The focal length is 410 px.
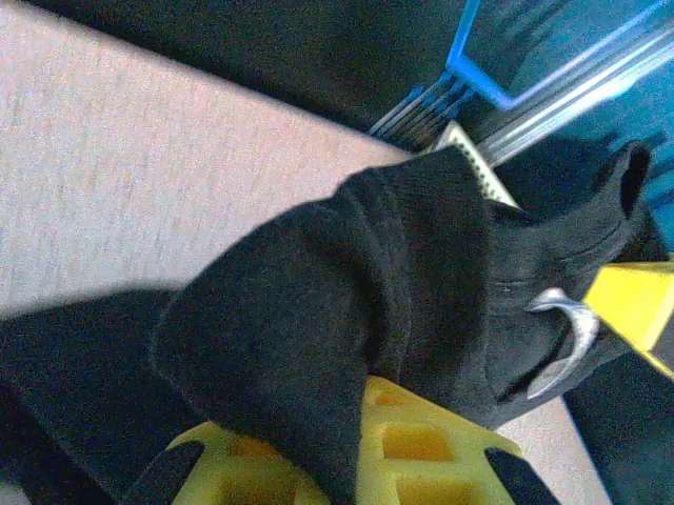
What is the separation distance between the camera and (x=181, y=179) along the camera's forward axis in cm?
31.7

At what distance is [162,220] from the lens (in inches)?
11.40

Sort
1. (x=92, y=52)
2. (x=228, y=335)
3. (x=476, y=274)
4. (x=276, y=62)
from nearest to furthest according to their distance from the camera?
(x=228, y=335) → (x=476, y=274) → (x=92, y=52) → (x=276, y=62)

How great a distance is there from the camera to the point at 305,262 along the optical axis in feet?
0.247

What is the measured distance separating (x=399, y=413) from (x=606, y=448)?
771 mm

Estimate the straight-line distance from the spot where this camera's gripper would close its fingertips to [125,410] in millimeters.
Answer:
179

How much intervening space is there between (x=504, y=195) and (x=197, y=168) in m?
0.505

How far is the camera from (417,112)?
23.55 inches

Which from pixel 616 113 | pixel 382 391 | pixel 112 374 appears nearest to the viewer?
pixel 382 391

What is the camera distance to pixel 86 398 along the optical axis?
0.696 ft

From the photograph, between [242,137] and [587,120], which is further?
[587,120]

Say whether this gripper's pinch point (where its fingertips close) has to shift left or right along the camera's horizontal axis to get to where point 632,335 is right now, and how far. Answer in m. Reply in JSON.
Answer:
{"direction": "right", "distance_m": 0.125}

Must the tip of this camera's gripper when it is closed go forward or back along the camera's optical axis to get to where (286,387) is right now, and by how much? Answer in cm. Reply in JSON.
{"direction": "back", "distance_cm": 3.3}

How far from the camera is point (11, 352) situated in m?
0.196

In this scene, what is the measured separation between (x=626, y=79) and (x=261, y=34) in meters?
0.581

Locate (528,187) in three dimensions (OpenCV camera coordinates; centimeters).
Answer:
(34.7, -11.6, 74.0)

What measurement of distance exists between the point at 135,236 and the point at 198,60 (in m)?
0.214

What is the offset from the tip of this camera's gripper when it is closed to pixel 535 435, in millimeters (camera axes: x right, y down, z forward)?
(264, 210, 449)

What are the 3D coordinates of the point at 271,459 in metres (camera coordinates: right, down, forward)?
(-0.010, 0.030, 0.059)

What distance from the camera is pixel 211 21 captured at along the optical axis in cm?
36.0

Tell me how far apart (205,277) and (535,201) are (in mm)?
771

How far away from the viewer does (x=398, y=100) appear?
1.828ft

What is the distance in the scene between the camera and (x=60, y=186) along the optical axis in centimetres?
24.9

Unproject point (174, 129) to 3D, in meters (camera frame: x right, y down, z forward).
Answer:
(-0.134, -0.100, 0.335)

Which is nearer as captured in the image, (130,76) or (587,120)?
(130,76)

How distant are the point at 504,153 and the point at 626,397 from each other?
453 mm

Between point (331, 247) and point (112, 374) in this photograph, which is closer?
point (331, 247)
